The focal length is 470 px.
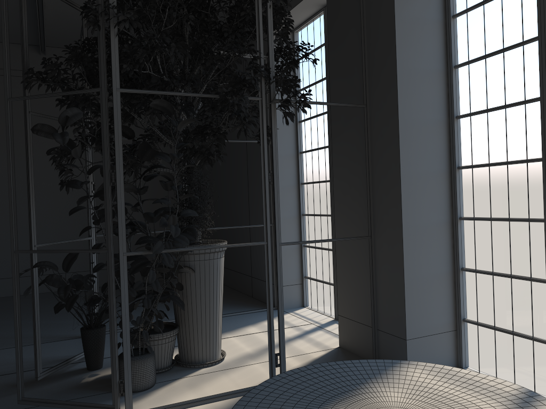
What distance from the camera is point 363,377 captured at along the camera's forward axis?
2852mm

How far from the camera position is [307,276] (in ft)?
20.9

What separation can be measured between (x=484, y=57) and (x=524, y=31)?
349mm

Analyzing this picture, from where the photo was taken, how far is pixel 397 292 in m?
3.83

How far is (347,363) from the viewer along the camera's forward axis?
10.1ft

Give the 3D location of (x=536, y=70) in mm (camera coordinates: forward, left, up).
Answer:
(3281, -1826, 934)

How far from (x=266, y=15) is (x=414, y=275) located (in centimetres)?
252

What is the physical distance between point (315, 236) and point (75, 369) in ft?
10.4

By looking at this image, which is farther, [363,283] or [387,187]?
[363,283]

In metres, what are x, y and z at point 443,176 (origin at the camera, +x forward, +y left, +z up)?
(3.94, -1.42, 0.23)

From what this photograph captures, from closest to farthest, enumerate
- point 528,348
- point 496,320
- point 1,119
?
1. point 528,348
2. point 496,320
3. point 1,119

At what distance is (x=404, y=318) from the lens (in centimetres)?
377

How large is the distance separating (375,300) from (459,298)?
0.69 metres

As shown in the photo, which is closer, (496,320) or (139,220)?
(496,320)

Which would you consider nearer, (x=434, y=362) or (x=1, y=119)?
(x=434, y=362)

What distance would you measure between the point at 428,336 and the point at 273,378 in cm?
159

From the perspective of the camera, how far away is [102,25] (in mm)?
3181

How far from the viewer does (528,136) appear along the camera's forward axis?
3.35 metres

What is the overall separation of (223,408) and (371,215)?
195 cm

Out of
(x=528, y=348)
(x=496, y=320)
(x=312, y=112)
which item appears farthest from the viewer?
(x=312, y=112)

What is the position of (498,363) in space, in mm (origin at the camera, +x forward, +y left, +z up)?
(3654, -1741, -1230)

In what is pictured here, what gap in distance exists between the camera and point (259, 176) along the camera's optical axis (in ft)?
22.2

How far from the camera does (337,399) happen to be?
256cm
